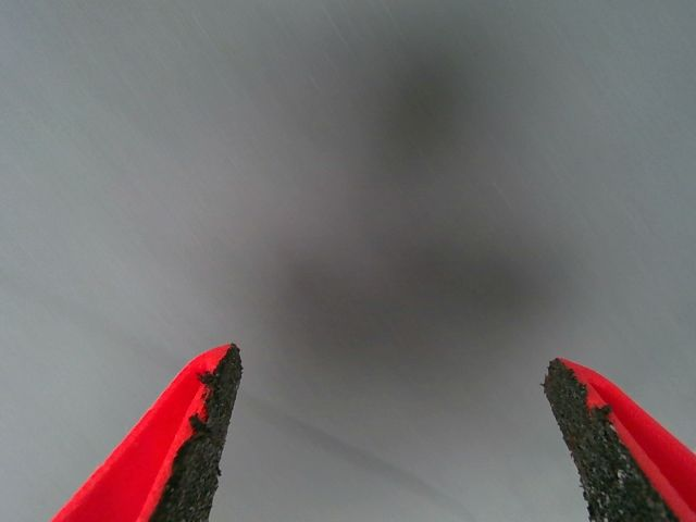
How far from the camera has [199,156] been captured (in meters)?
0.120

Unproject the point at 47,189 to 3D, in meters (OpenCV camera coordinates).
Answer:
(-0.089, -0.022, 0.121)

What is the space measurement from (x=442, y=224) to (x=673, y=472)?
0.086m

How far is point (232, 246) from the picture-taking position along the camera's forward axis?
131 millimetres

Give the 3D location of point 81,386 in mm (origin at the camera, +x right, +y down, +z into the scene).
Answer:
(-96, 43, 147)

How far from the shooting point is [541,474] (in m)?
0.184

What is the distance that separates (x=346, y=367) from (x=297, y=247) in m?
0.049

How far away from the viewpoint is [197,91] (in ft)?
0.372

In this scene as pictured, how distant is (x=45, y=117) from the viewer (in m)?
0.113

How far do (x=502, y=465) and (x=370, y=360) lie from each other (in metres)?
0.082

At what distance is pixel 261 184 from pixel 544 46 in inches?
3.47

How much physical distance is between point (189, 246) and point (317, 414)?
0.078 m

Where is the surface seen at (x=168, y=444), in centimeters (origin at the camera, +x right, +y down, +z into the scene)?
(-3.0, 2.8, 6.6)

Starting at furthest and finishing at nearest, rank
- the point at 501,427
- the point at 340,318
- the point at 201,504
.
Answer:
the point at 501,427 → the point at 340,318 → the point at 201,504

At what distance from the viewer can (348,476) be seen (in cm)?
17.5

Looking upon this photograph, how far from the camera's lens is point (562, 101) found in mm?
122

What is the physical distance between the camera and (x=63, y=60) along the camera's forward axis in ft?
0.355

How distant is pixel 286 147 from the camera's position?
121mm

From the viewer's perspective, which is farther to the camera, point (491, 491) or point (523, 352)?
point (491, 491)

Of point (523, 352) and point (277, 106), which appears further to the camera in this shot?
point (523, 352)

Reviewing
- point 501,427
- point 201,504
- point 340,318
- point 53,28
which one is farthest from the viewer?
point 501,427

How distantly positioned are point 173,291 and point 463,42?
0.114 m

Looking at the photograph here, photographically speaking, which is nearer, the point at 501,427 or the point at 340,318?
the point at 340,318
